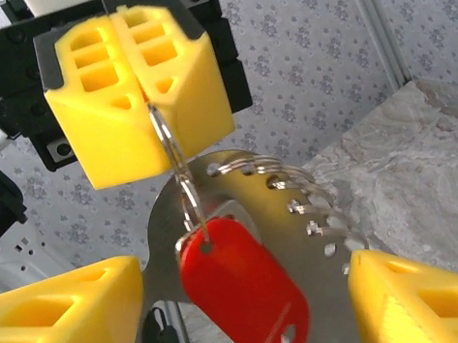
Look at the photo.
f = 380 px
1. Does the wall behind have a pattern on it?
Yes, it has a small repeating floral-looking pattern.
2. Give the two-axis move, ignoring depth, that centers the gripper on the spot at (x=244, y=287).
left: 0 mm; down: 3 mm
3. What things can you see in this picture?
I can see gripper fingers, a tag on a metal ring, a rounded metal plate with small rings along its edge, patterned wallpaper and a marbled surface.
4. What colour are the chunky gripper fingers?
Bright yellow
5. please estimate depth for the spot at (x=244, y=287)
approximately 93 mm
